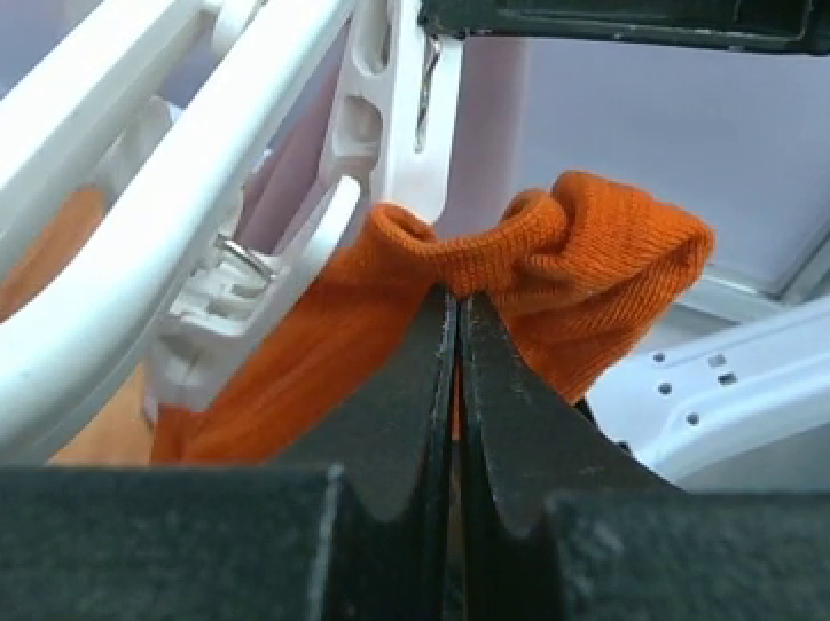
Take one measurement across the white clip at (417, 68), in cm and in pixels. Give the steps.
True size ≈ 2.1 cm
Edge pixels: (342, 59), (458, 74)
Size in the image = √((458 − 342)² + (74 − 59)²) = 117 px
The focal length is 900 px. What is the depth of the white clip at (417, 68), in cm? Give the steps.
Depth = focal length × true size / size in the image = 900 × 2.1 / 117 = 16.2 cm
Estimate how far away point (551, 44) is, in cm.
63.0
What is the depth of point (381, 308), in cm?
14.5
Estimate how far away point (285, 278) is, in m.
0.13
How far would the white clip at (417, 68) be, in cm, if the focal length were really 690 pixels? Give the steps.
Depth = focal length × true size / size in the image = 690 × 2.1 / 117 = 12.4 cm
